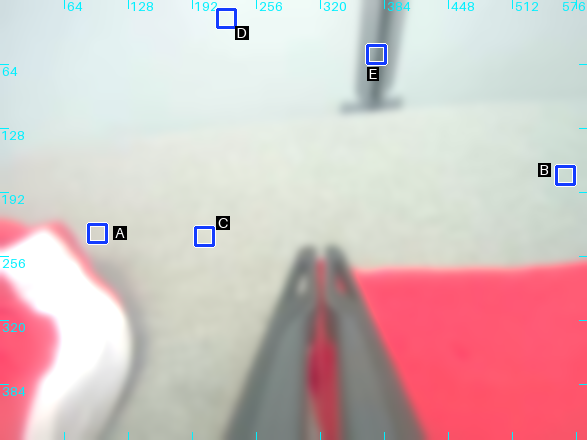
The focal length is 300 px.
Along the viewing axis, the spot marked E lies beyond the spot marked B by 308 mm.
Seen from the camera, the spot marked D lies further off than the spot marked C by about 260 mm.
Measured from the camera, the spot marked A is 192 mm away.
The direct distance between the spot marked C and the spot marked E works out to 463 mm.
